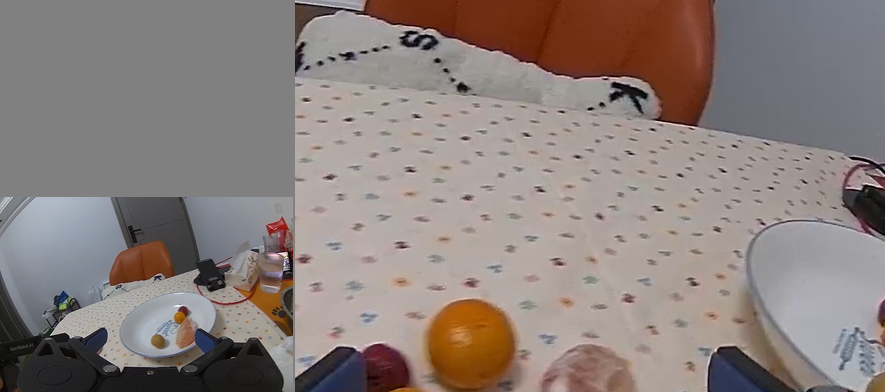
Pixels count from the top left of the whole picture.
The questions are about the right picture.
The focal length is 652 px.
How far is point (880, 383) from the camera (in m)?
0.303
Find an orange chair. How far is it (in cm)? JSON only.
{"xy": [547, 5], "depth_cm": 88.2}
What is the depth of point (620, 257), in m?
0.398
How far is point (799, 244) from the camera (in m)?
0.404
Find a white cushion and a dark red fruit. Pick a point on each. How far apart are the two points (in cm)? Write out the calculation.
White cushion: at (477, 70), depth ~ 79.5 cm
Dark red fruit: at (385, 369), depth ~ 24.8 cm
Offset across the image ~ 23.1 cm
Depth offset = 79.5 - 24.8 = 54.7 cm
Straight-line distance = sqrt(offset across the image**2 + depth offset**2) = sqrt(23.1**2 + 54.7**2) = 59.4 cm
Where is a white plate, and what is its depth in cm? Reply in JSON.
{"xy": [818, 280], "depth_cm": 40.3}
